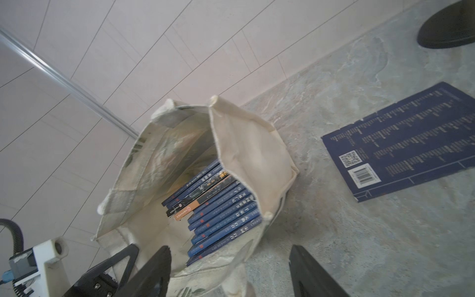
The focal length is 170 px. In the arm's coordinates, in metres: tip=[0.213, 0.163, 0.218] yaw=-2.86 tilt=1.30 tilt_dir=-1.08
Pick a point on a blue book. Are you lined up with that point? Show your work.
Blue book: at (216, 245)
Where the gripper would land if lowered vertically: (330, 294)
Gap right in the picture ≈ -0.126 m
Gap up in the picture ≈ 0.056 m
Picture right, in the arm's axes = (cos(yaw), sin(yaw)) = (cos(-2.86), sin(-2.86)) = (-0.961, -0.278)
Picture up, in the arm's axes = (-sin(yaw), cos(yaw)) = (0.278, -0.961)
Move = gap right · picture right + gap up · picture up = -0.126 · (-0.961, -0.278) + 0.056 · (0.278, -0.961) = (0.137, -0.019) m
New position = tip + move = (0.213, 0.163) + (0.137, -0.019) = (0.350, 0.144) m
Length of the move = √(0.137² + (-0.019)²) = 0.138 m
Lined up (within 0.02 m)? 0.138 ≥ 0.02, so no
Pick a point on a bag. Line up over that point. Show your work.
Bag: at (169, 165)
Where the gripper would land if lowered vertically: (330, 294)
Gap right in the picture ≈ -0.143 m
Gap up in the picture ≈ 0.144 m
Picture right, in the arm's axes = (cos(yaw), sin(yaw)) = (cos(-2.86), sin(-2.86)) = (-0.961, -0.278)
Picture up, in the arm's axes = (-sin(yaw), cos(yaw)) = (0.278, -0.961)
Move = gap right · picture right + gap up · picture up = -0.143 · (-0.961, -0.278) + 0.144 · (0.278, -0.961) = (0.177, -0.099) m
New position = tip + move = (0.213, 0.163) + (0.177, -0.099) = (0.390, 0.064) m
Length of the move = √(0.177² + (-0.099)²) = 0.203 m
Lined up before the move (within 0.02 m)? 0.203 ≥ 0.02, so no
